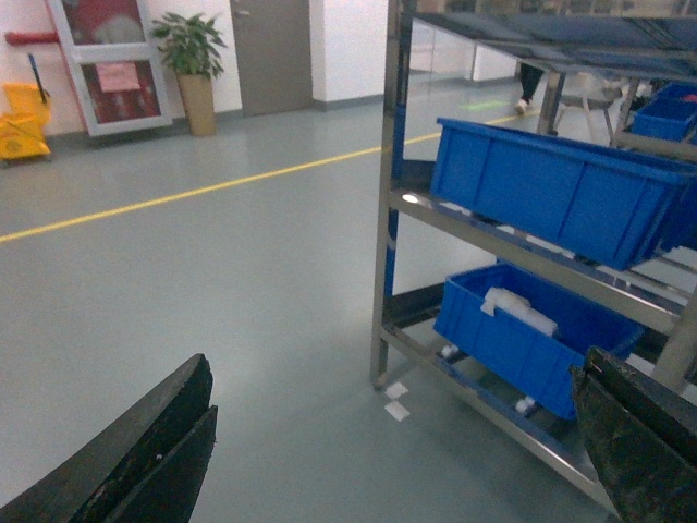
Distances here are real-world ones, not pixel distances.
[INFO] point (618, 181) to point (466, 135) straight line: 0.311 m.
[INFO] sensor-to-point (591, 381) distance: 0.095 m.
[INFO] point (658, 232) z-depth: 0.762 m.
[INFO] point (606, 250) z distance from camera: 0.743 m.
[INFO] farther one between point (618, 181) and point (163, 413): Point (618, 181).
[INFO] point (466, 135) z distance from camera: 0.910 m.
